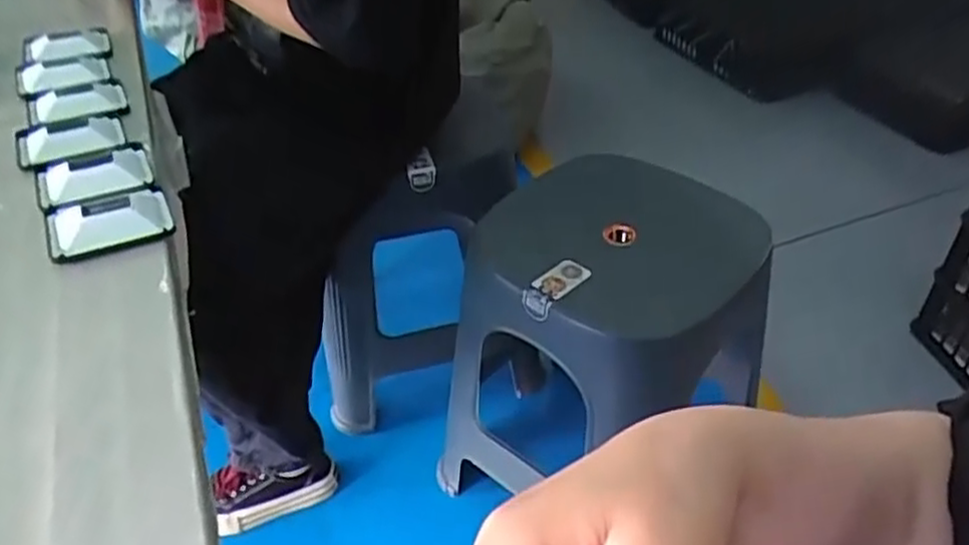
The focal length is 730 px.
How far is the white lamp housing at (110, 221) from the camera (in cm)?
50.3
